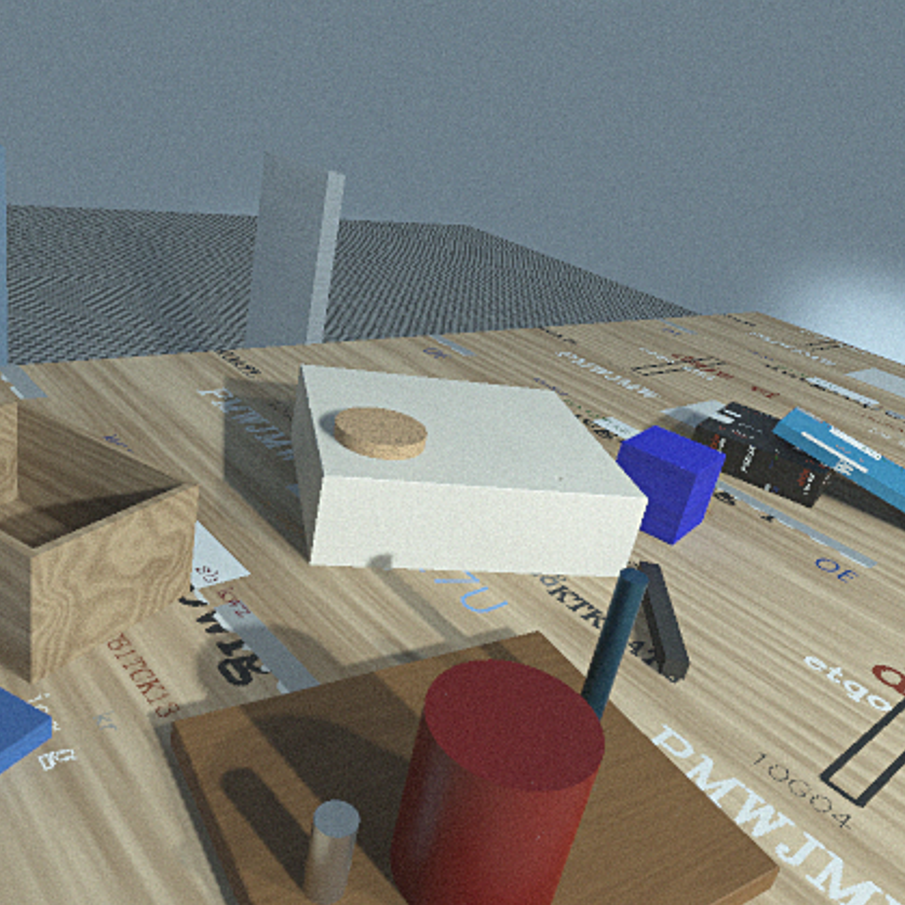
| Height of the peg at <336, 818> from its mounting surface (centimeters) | 2 centimeters |
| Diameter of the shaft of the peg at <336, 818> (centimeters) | 1 centimeter |
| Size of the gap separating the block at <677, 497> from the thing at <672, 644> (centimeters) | 4 centimeters |
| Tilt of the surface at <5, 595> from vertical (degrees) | 0 deg |
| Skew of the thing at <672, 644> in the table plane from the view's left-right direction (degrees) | 86 deg |
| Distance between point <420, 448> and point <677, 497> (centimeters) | 13 centimeters |
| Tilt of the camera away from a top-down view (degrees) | 66 deg |
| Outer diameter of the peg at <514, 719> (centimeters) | 4 centimeters |
